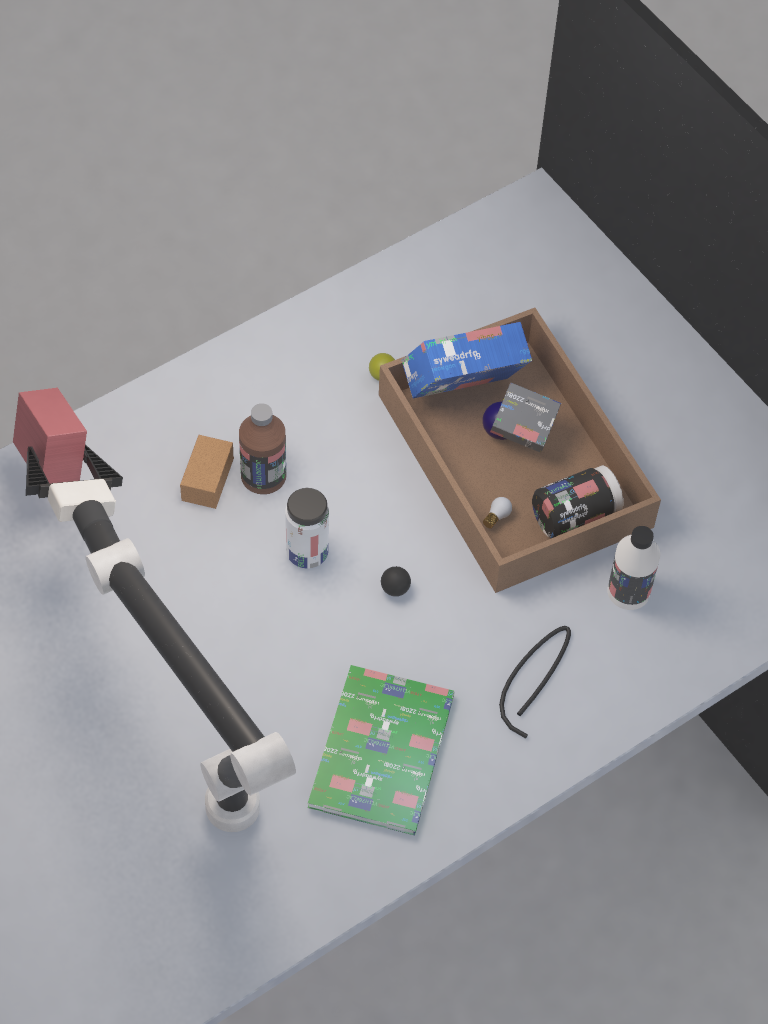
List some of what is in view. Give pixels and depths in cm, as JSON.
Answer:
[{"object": "bulb", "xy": [498, 511], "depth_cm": 309.7}, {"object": "box", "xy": [50, 433], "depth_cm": 294.4}]

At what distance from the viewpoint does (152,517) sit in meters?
3.107

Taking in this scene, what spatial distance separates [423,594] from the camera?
3052mm

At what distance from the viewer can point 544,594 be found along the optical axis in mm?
3058

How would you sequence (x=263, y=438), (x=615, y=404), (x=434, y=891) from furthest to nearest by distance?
1. (x=434, y=891)
2. (x=615, y=404)
3. (x=263, y=438)

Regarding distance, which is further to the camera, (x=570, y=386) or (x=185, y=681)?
(x=570, y=386)

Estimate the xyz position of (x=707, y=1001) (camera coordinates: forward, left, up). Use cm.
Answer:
(370.3, -55.7, -84.2)

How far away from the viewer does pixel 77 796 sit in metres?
2.869

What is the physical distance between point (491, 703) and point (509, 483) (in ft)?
1.189

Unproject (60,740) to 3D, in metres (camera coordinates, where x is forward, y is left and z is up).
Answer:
(2.912, 0.438, -0.309)

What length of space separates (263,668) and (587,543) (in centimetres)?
49.5

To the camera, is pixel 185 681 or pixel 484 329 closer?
pixel 185 681

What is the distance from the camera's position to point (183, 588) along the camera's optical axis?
304.5cm

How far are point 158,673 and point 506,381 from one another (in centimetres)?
70.9

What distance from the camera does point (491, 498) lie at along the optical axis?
3.139m

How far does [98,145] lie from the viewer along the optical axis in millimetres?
4707

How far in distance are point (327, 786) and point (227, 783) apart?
201 mm

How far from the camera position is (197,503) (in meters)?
3.118
